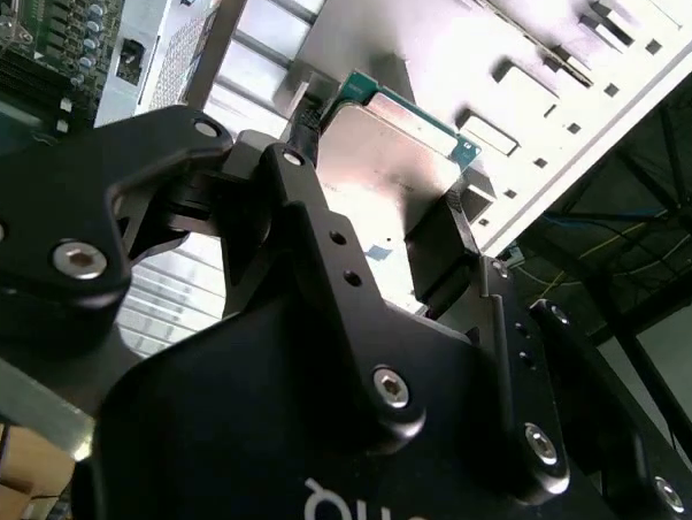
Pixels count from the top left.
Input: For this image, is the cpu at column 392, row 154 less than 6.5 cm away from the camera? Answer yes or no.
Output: no
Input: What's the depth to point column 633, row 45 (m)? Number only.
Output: 0.356
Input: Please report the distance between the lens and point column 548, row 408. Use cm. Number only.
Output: 8.5
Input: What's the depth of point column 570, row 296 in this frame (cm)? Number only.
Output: 167.1
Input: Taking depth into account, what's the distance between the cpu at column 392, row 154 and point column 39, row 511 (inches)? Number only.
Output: 62.8
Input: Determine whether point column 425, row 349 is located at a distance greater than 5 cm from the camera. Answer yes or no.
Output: yes
